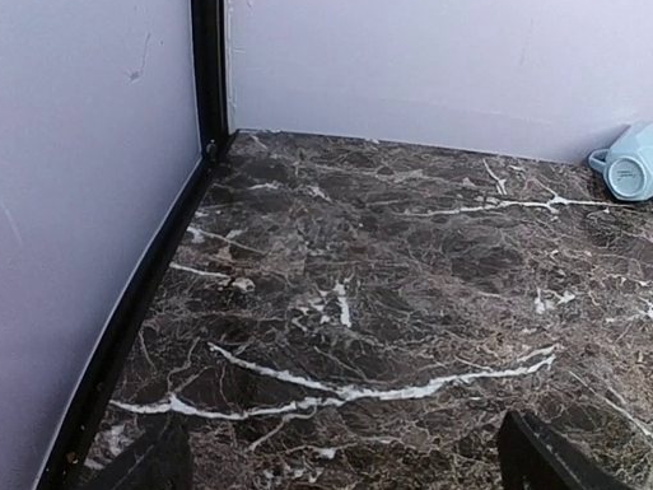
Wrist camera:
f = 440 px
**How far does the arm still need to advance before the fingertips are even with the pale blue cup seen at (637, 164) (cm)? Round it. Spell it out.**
Thirty-one centimetres

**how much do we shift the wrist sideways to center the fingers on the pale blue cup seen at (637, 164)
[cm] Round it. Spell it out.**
Thirty-two centimetres right

